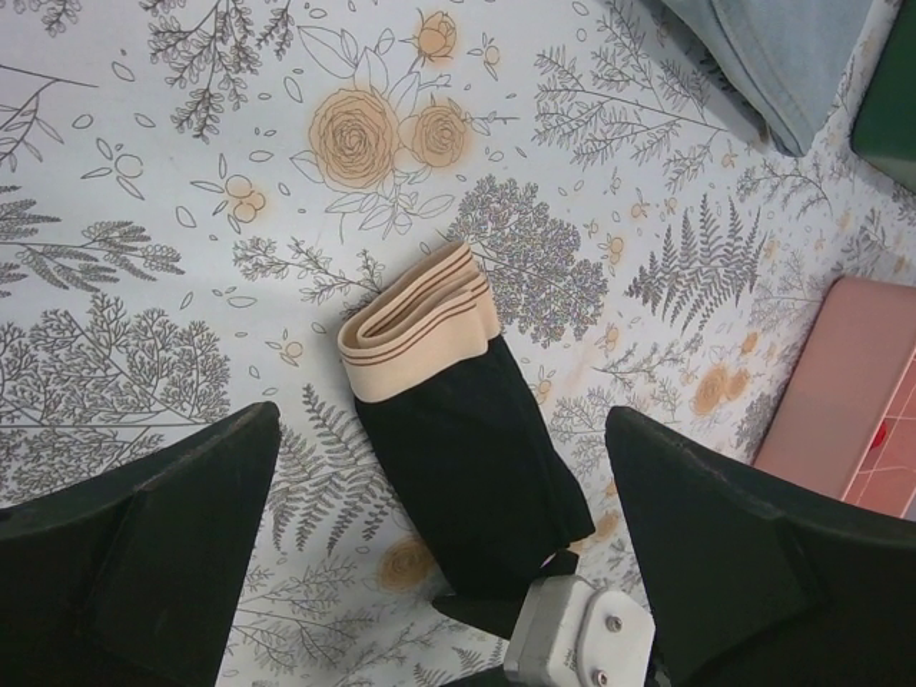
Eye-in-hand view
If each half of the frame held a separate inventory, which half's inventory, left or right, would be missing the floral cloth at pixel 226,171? right
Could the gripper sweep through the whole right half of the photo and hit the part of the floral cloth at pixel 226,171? no
